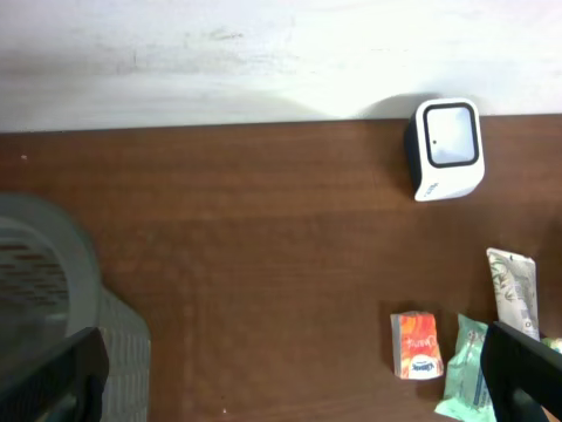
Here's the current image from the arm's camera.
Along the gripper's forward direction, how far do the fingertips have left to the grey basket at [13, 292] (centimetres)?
I'd say 24.0 cm.
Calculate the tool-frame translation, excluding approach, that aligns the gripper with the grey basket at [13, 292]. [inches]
It's 11.4 in left and 6.8 in down in the gripper's frame.
